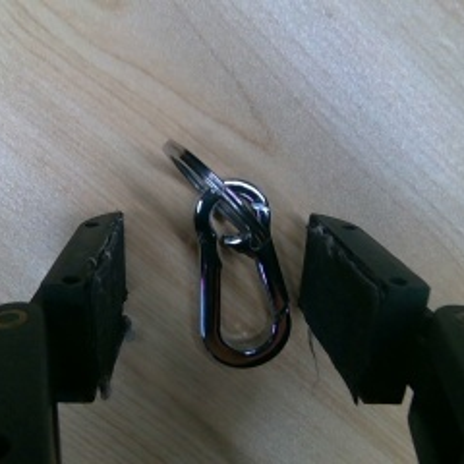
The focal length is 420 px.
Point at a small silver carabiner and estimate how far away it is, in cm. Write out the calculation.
Position in the image: (234, 198)
Edge pixels: (217, 176), (253, 366)
Size in the image = √((253 - 217)² + (366 - 176)²) = 193 px
Physical size ≈ 5.1 cm
Depth = focal length × physical size / size in the image = 420 × 5.1 / 193 = 11.1 cm
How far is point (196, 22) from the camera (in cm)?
9.9
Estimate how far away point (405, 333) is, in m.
0.069
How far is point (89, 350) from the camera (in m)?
0.070
